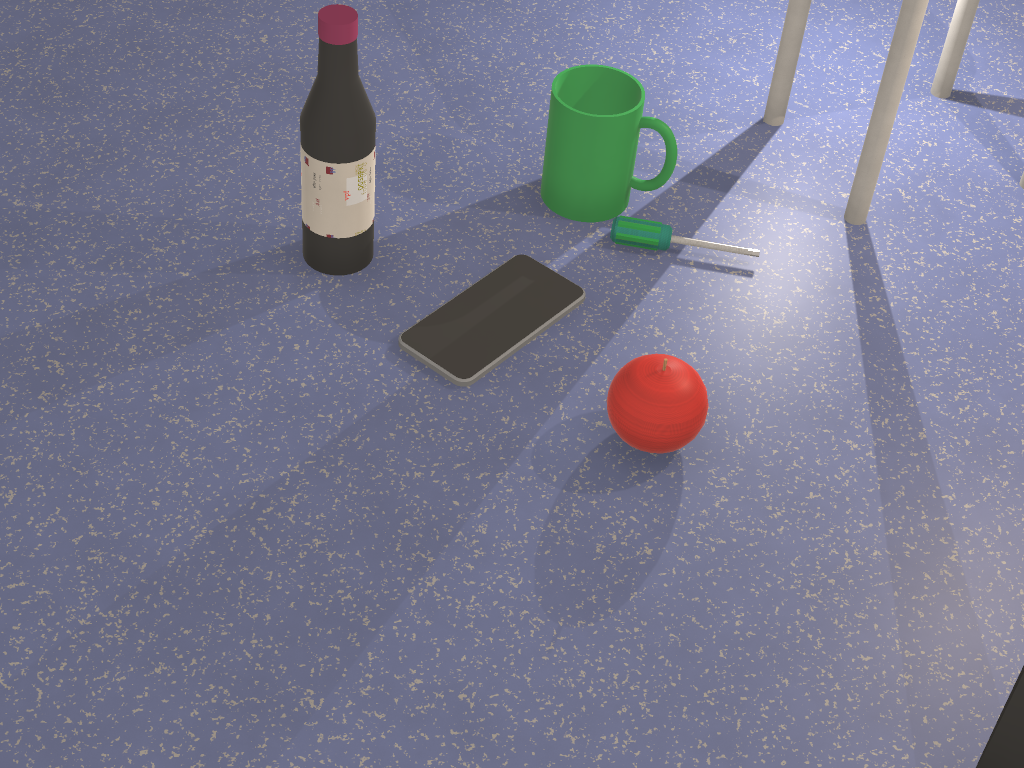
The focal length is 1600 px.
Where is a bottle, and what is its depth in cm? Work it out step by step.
Pixel: (338, 153)
Opposite edges: (300, 140), (375, 140)
Span in pixels = 375 − 300 = 75 px
Real span ≈ 5.9 cm
Distance from the camera = focal length × real span / span in pixels = 1600 × 5.9 / 75 = 125.9 cm
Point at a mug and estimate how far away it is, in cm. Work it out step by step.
Pixel: (597, 143)
Opposite edges: (603, 220), (619, 69)
Span in pixels = √((619 − 603)² + (220 − 69)²) = 152 px
Real span ≈ 13.2 cm
Distance from the camera = focal length × real span / span in pixels = 1600 × 13.2 / 152 = 138.9 cm
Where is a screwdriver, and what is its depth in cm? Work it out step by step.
Pixel: (662, 237)
Opposite edges: (611, 228), (759, 253)
Span in pixels = √((759 − 611)² + (253 − 228)²) = 150 px
Real span ≈ 13.0 cm
Distance from the camera = focal length × real span / span in pixels = 1600 × 13.0 / 150 = 138.7 cm
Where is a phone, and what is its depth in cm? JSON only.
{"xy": [491, 320], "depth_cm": 130.5}
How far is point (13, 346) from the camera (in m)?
1.25
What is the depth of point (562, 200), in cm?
141.4
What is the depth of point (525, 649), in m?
1.08
